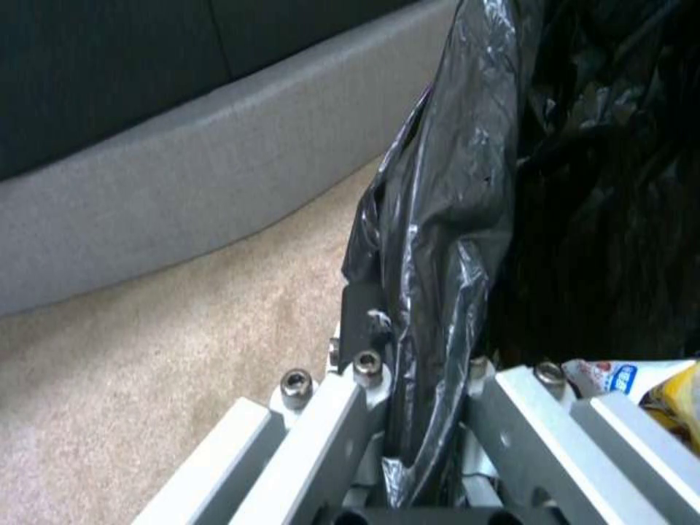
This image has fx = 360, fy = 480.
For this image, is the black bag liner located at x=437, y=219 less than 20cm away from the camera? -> yes
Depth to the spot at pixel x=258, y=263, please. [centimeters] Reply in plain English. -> From the viewpoint of this photo, the spot at pixel x=258, y=263 is 56.7cm away.
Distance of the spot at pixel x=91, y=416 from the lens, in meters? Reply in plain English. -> From the viewpoint of this photo, the spot at pixel x=91, y=416 is 0.458m away.
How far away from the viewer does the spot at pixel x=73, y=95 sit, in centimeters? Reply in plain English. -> The depth of the spot at pixel x=73, y=95 is 39.3cm.
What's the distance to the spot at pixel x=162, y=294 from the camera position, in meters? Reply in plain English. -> Looking through the camera, the spot at pixel x=162, y=294 is about 0.549m away.
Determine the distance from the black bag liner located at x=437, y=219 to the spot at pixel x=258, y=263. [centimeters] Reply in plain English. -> Straight-line distance, the black bag liner located at x=437, y=219 to the spot at pixel x=258, y=263: 49.5cm.
